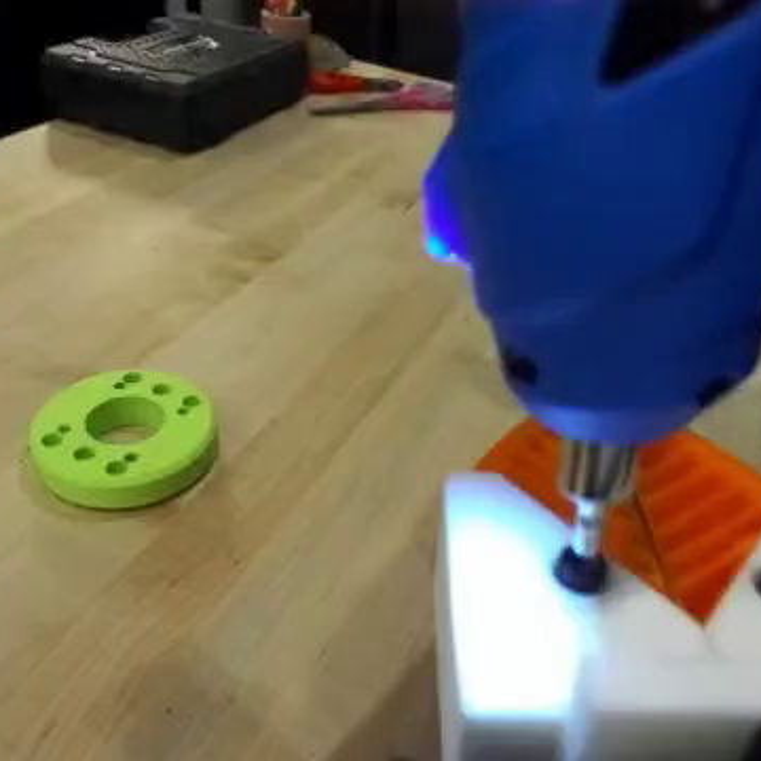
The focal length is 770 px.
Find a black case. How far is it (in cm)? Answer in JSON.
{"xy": [170, 87], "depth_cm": 67.2}
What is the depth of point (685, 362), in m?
0.121
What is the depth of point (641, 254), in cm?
11.0
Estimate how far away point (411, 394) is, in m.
0.461
